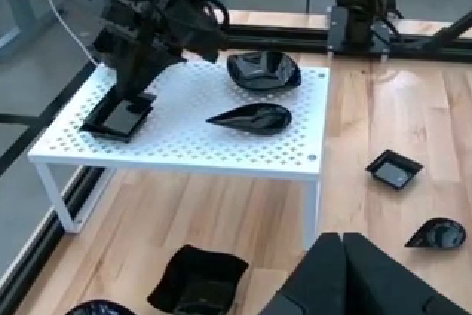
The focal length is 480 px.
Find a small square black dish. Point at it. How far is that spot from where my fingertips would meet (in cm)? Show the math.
Where the fingertips would meet: at (345, 259), depth ≈ 11.0 cm
Small square black dish: at (394, 170), depth ≈ 69.4 cm
Forward = object depth - fingertip depth = 69.4 - 11.0 = 58.4 cm
Right of the fingertips ≈ 12.4 cm
Down from the fingertips ≈ -2.7 cm
Straight-line distance = √(forward² + right² + down²) = √(58.4² + 12.4² + (-2.7)²) = 59.8 cm
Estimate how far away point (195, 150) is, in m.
0.520
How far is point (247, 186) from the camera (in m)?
0.674
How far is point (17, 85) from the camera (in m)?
2.382
